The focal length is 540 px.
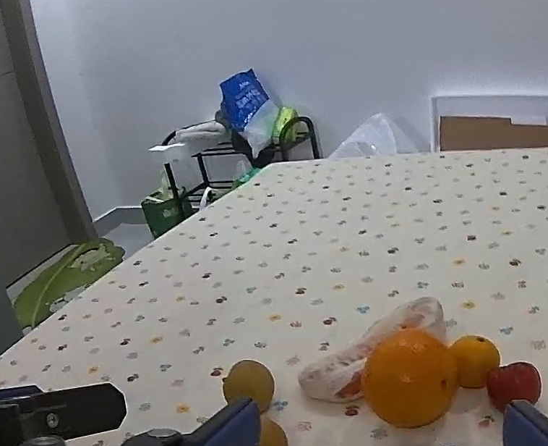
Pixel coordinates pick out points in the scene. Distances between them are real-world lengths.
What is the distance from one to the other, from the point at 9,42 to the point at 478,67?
7.354ft

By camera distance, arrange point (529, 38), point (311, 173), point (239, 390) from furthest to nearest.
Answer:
point (529, 38) > point (311, 173) > point (239, 390)

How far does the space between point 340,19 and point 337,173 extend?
140.4cm

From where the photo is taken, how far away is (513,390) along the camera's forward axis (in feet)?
0.672

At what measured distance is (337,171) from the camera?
57.7 cm

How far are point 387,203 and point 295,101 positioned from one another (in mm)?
1637

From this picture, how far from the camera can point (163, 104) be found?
241.2 cm

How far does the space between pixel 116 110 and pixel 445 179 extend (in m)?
2.396

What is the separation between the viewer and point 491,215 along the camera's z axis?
39.3cm

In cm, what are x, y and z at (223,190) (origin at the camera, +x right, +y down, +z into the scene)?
(-19.3, -12.2, 203.2)

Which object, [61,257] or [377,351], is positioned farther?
[61,257]

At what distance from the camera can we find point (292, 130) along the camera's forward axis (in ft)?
6.417

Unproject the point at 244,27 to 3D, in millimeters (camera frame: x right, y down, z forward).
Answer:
(-136, -760, 2017)

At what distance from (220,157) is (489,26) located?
3.972ft

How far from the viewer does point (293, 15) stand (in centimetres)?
188.9

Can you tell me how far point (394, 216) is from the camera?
43.4 centimetres

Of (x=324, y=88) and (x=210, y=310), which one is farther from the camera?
(x=324, y=88)

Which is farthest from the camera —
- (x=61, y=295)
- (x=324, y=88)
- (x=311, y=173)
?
(x=61, y=295)

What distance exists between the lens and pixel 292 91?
202.6cm

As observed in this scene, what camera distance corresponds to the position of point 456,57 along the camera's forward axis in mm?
1635

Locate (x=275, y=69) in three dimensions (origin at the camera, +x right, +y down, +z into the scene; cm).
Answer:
(-0.7, -58.8, 202.2)

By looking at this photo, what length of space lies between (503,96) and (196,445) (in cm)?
171.4
